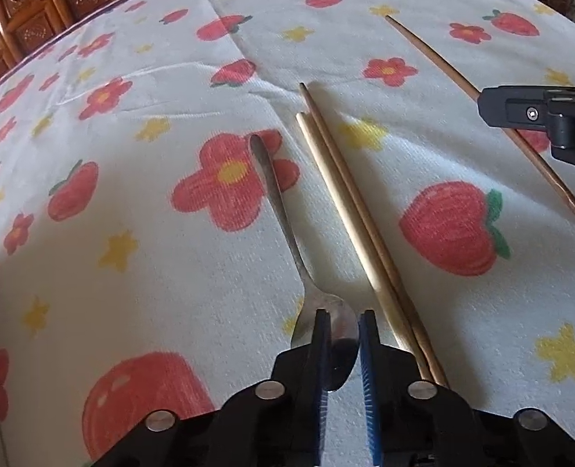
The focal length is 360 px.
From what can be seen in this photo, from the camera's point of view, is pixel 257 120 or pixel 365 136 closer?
pixel 365 136

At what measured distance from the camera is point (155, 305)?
0.16m

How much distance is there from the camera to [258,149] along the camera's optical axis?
0.20m

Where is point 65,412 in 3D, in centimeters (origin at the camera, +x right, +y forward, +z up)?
(-11.8, 14.1, -8.9)

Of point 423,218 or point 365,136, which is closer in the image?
point 423,218

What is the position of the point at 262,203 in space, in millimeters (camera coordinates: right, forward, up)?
(-13, 177, 15)

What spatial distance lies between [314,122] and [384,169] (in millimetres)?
51

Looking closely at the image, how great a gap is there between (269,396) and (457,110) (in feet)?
0.61

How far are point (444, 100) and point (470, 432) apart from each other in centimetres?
19.1

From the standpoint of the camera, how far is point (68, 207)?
21.2 cm

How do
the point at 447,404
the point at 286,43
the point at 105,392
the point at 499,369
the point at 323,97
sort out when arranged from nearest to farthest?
the point at 447,404, the point at 499,369, the point at 105,392, the point at 323,97, the point at 286,43

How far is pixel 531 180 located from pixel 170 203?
0.19m

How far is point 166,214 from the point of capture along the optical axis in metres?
0.19

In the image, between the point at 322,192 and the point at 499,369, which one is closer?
the point at 499,369

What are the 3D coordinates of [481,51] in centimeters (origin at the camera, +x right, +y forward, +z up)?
(14.0, 21.4, 13.8)

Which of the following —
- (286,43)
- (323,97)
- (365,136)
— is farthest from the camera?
(286,43)

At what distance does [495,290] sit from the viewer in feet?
0.43

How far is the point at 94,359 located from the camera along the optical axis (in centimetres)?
15.3

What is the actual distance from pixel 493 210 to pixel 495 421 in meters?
0.12

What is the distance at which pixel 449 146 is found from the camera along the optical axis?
173mm

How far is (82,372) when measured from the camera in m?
0.15

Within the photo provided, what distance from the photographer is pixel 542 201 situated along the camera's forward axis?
145mm

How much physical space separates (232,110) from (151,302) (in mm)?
130
